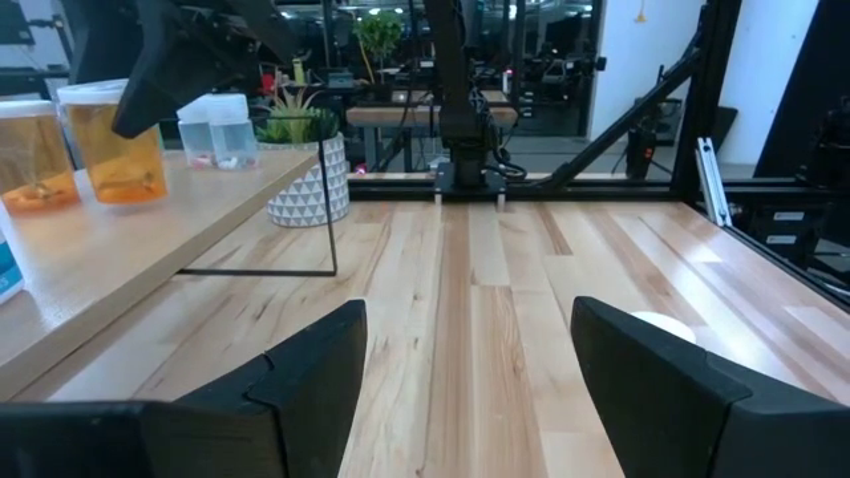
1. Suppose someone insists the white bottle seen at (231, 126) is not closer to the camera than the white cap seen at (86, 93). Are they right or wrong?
Right.
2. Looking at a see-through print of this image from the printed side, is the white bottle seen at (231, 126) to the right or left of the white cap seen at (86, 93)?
Right.
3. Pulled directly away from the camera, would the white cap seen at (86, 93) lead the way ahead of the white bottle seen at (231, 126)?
No.
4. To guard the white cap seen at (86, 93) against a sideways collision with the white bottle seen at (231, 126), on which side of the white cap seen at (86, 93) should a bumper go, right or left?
Right.
